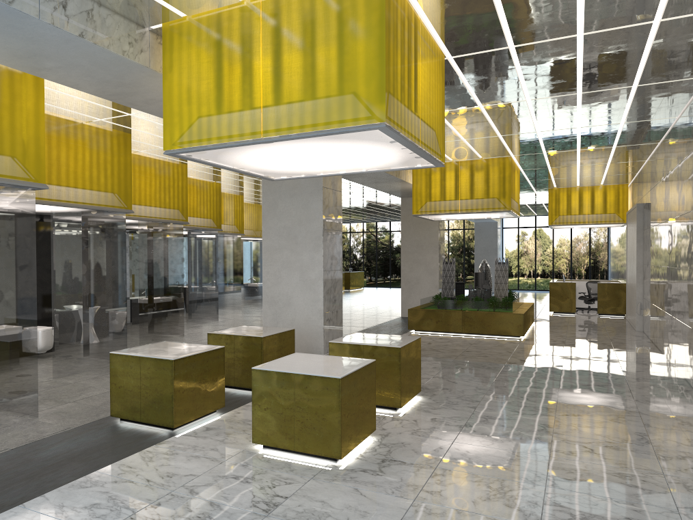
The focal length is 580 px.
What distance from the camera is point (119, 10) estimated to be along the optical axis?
7140mm

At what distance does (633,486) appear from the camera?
771 centimetres

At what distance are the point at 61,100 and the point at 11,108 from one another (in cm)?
273

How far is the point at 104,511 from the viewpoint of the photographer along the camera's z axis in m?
5.70

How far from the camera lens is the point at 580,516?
6693 mm

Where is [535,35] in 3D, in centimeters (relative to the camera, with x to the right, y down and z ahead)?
(267, -326, 946)

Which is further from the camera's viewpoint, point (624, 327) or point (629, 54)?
point (624, 327)

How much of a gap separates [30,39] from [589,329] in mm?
22144

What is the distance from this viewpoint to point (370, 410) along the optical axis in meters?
8.75

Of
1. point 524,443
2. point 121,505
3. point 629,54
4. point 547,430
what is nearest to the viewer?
point 121,505

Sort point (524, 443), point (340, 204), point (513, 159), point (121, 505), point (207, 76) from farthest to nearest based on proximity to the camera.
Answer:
point (513, 159), point (340, 204), point (524, 443), point (207, 76), point (121, 505)

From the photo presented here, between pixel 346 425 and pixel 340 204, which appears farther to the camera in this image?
pixel 340 204

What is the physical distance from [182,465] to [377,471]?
2.45 metres

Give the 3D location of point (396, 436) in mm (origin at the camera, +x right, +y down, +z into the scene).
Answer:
(697, 2638, 9108)

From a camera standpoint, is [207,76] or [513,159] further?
[513,159]

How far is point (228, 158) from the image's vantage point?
8506mm

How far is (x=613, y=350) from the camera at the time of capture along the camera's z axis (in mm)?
18773

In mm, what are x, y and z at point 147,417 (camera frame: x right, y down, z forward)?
(-3047, 2453, 8606)

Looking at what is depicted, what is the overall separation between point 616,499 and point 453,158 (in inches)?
568

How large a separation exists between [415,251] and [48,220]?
54.8ft

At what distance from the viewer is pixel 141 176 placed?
16993 mm

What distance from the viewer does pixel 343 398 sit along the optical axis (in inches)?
302

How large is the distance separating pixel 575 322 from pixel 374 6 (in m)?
22.4
